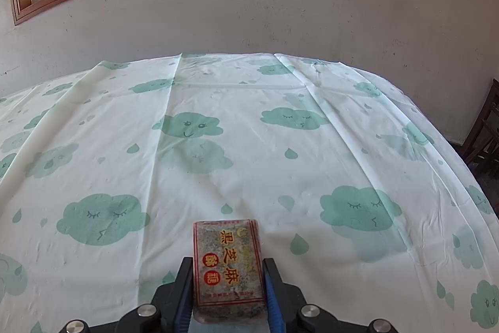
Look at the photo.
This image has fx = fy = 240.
the grey sesame snack block width (cm):
3.1
distance camera to the grey sesame snack block (cm):
10.0
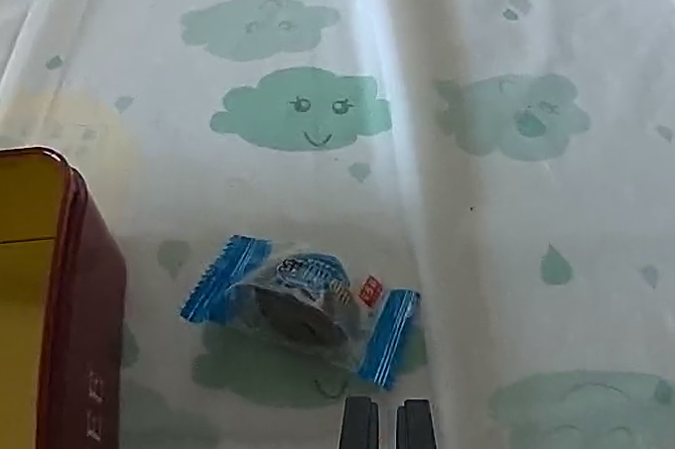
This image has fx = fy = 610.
distance camera to the blue pack at [282, 292] (cm):
16.8
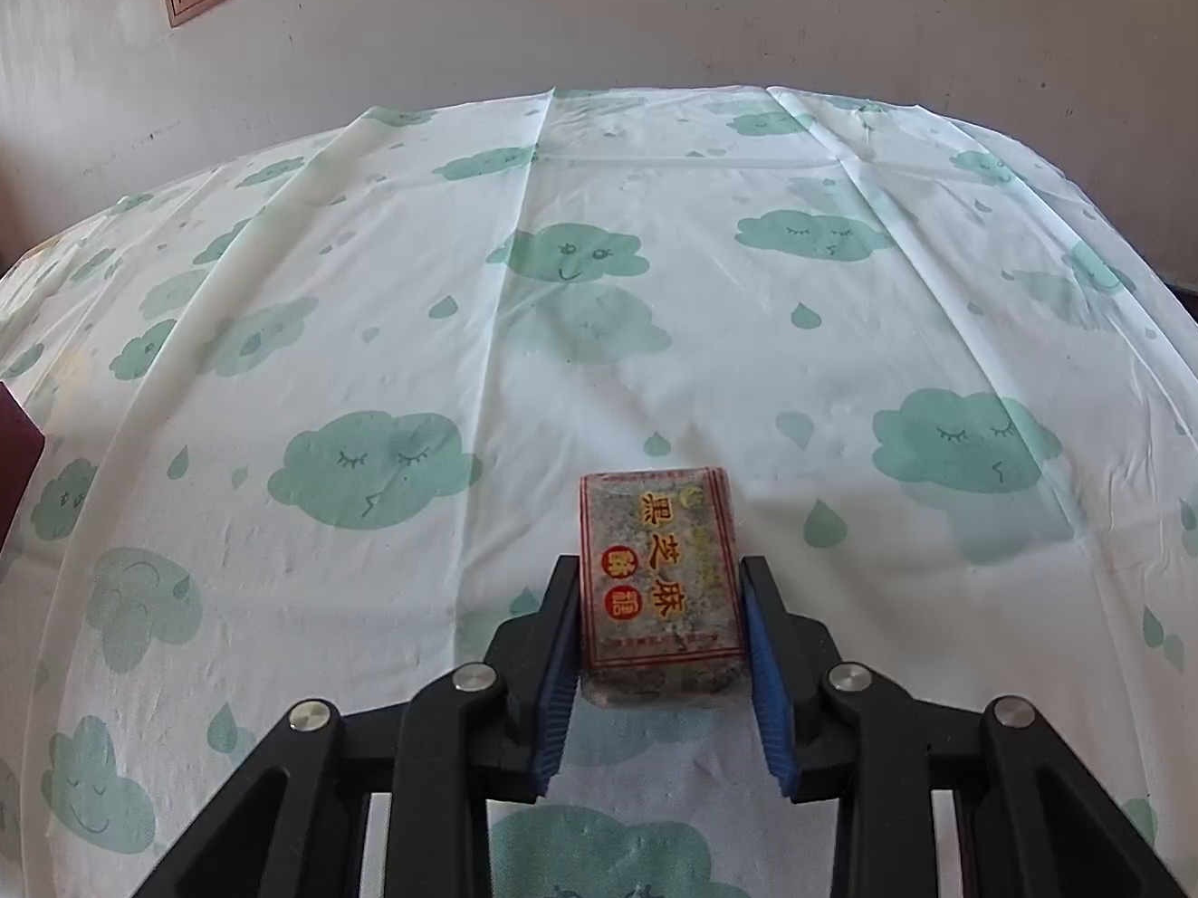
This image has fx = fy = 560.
distance camera to the grey sesame snack block (cm):
11.0
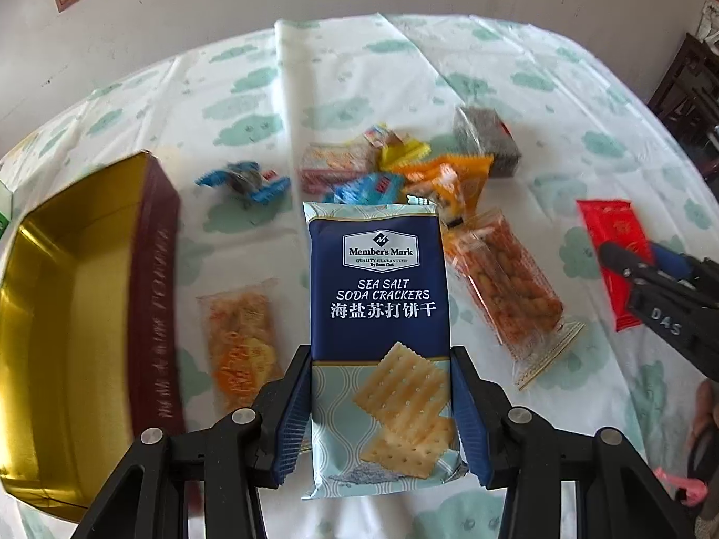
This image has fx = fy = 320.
distance camera to the red packet (cm):
20.5
